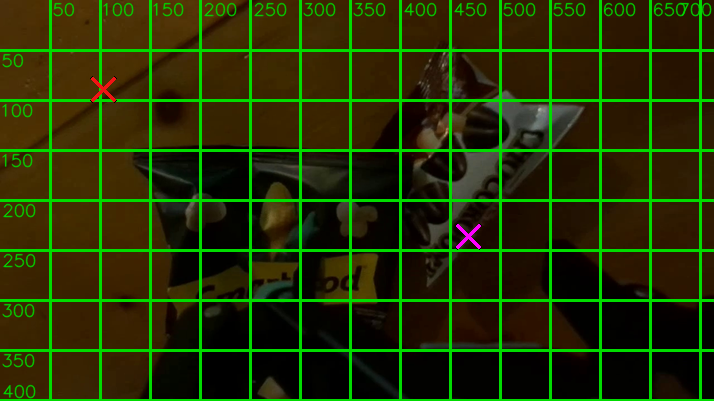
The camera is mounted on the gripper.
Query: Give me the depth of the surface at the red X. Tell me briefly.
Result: About 22.7 cm from the camera.
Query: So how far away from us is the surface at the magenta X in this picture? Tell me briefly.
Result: 18.5 cm, roughly.
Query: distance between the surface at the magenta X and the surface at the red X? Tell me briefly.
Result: Straight line: 21.0 cm.
